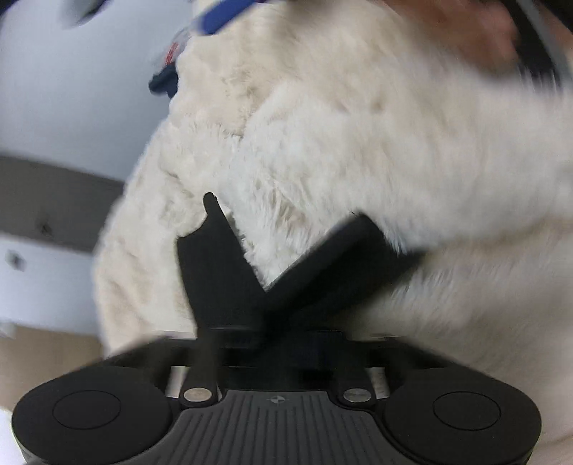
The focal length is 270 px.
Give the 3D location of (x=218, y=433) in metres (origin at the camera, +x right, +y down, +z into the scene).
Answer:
(-0.013, 0.039, 0.049)

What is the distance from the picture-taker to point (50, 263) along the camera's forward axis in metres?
1.295

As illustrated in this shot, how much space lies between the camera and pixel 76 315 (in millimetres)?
1284

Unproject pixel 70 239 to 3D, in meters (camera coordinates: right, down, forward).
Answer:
(-1.428, -0.116, 1.458)

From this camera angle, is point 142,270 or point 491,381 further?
point 142,270

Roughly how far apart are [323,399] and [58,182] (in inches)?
93.35

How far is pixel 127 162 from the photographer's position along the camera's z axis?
1.984 m

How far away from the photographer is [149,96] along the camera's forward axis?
5.226 feet

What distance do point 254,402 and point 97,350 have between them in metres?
1.248

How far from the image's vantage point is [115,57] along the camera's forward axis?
1227 millimetres

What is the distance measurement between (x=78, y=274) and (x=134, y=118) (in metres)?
1.239

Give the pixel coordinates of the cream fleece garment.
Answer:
(351, 129)

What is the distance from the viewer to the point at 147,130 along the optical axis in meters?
1.820

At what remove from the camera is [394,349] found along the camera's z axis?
0.085 meters

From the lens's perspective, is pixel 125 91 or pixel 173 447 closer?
pixel 173 447

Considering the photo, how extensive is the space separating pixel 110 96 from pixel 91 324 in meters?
1.619

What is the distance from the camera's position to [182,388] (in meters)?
0.065

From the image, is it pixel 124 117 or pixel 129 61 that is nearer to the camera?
pixel 129 61
